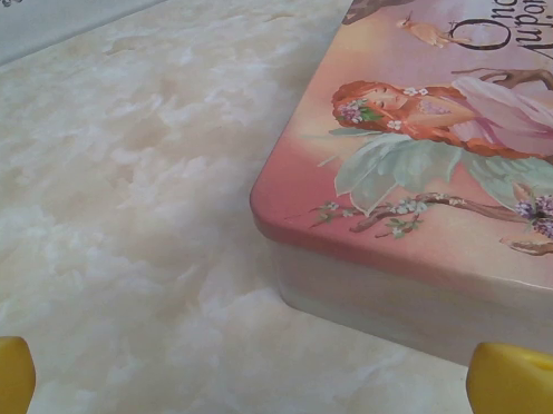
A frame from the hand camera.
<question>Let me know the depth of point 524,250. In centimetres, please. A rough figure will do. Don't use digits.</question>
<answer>fourteen centimetres</answer>
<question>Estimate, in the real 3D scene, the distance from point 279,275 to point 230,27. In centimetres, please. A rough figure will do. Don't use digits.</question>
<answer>twenty-nine centimetres</answer>
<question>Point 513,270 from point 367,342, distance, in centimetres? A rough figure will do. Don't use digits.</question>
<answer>ten centimetres</answer>
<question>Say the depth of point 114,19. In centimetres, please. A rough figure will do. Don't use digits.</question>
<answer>forty-eight centimetres</answer>
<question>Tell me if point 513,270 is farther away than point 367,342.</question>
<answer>no</answer>
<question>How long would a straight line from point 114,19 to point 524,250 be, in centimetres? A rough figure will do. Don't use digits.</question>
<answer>forty-eight centimetres</answer>
